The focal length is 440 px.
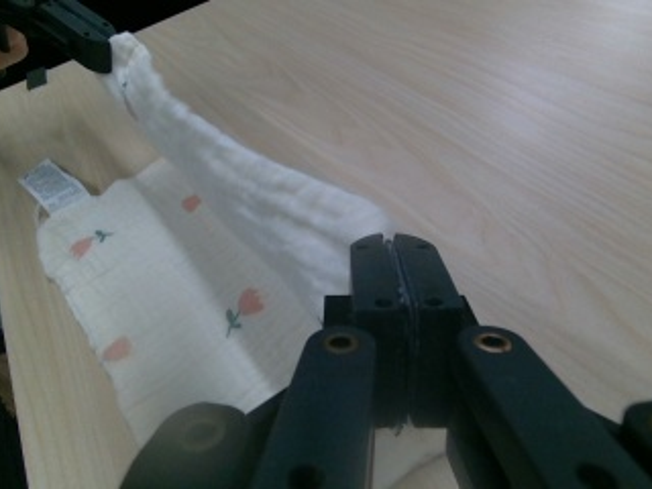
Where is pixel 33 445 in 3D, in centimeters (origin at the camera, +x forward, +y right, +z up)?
(21.4, -13.7, -9.4)

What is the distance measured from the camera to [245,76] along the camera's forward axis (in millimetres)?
409

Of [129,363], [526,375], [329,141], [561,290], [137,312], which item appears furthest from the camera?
[329,141]

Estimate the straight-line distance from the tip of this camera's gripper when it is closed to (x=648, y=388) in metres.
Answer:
0.14

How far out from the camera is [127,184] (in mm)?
337

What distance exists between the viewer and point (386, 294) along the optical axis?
0.08m

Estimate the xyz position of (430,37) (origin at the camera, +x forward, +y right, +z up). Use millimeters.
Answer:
(388, 94, 184)

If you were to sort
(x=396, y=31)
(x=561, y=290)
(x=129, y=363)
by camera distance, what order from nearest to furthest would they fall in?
(x=561, y=290), (x=129, y=363), (x=396, y=31)

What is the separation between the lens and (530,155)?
26.7 cm

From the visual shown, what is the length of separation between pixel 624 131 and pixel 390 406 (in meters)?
0.27

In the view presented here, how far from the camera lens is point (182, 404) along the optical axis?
210 mm

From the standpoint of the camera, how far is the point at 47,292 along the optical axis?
28.1 cm

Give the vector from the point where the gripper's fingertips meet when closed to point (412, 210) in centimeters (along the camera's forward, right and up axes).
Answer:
(14.7, 3.6, 2.6)

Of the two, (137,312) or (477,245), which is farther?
(137,312)

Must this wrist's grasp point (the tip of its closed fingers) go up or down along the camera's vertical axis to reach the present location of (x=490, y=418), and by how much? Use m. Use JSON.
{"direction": "down", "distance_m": 0.017}

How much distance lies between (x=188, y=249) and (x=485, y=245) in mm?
176

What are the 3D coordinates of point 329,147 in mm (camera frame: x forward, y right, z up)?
(314, 3, 68)

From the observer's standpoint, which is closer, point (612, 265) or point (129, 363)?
point (612, 265)

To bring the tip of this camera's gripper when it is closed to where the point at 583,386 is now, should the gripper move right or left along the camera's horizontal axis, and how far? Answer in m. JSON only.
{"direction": "right", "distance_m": 0.091}

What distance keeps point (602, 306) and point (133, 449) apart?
0.729ft

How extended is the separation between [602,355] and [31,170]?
428 mm

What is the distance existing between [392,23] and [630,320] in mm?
345

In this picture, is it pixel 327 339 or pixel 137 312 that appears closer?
pixel 327 339

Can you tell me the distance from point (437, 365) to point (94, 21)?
0.928ft

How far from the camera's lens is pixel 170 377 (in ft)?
0.73

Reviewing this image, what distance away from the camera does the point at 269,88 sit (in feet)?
1.26

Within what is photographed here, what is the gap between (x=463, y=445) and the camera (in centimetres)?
7.1
